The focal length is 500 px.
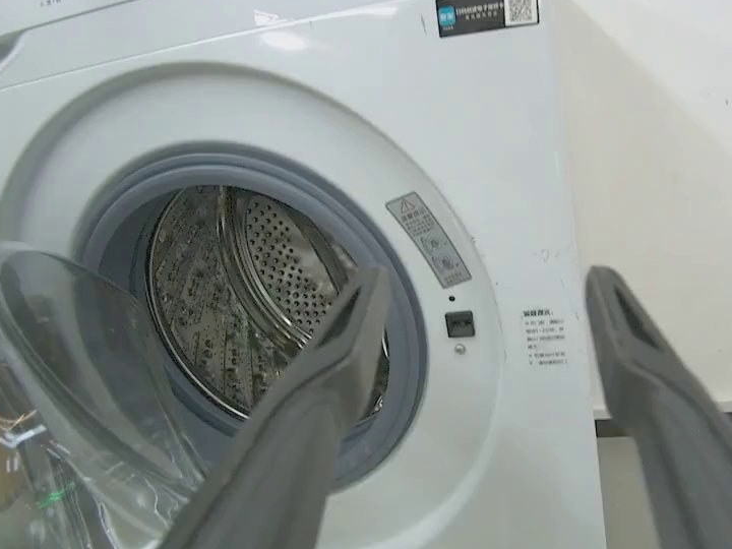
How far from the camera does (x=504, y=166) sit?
1.088ft

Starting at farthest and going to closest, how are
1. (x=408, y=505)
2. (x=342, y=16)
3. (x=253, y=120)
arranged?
(x=408, y=505) > (x=253, y=120) > (x=342, y=16)

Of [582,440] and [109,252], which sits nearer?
[582,440]

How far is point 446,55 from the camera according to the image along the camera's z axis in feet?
1.070

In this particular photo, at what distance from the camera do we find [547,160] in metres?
0.319

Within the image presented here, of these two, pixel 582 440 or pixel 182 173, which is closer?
pixel 582 440

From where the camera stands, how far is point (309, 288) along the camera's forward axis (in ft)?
2.807

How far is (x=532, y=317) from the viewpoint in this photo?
35.7cm

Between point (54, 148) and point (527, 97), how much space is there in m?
0.405

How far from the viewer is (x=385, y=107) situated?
35.2 cm

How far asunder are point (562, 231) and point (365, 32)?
0.193 m

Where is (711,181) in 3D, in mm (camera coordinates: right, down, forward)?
(546, -148, 696)

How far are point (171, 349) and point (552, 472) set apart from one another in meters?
0.422

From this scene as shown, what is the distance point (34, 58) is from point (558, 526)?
1.911ft

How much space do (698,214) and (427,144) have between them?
24.30 inches

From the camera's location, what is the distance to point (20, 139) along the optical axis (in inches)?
18.74

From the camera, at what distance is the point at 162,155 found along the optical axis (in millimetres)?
452

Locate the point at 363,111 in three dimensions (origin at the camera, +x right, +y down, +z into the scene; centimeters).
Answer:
(-0.2, -11.6, 35.8)

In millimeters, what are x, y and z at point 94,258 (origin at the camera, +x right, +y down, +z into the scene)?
(-239, -15, 504)

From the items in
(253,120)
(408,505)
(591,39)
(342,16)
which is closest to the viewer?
(342,16)

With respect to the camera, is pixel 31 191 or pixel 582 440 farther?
pixel 31 191

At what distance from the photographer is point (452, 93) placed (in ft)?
1.088

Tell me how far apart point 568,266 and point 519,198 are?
0.199 feet
